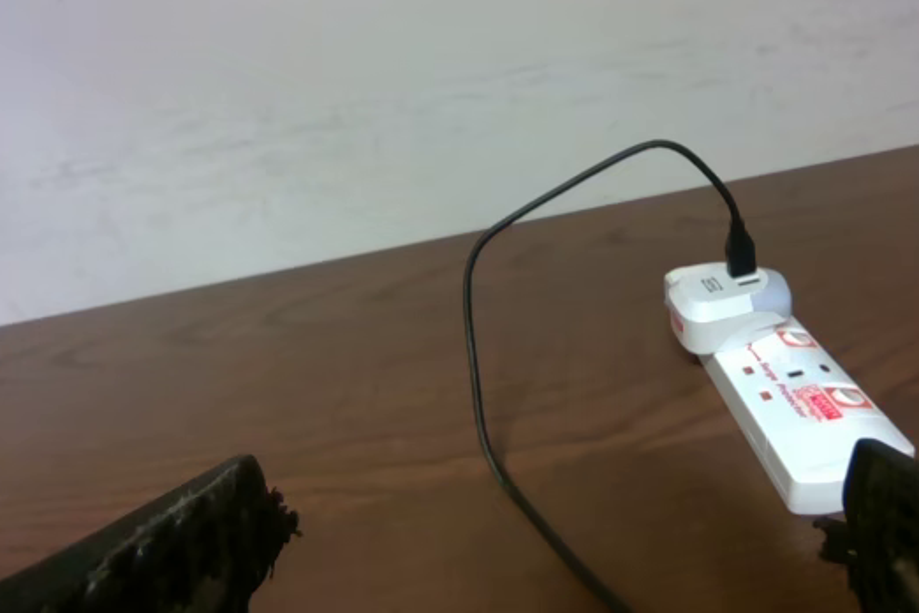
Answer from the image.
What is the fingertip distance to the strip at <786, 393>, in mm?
About 251 mm.

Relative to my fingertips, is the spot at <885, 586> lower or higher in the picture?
Lower.

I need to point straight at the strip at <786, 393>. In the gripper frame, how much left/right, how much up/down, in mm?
130 mm right / 106 mm down.

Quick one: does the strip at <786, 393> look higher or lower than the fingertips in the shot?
Higher.

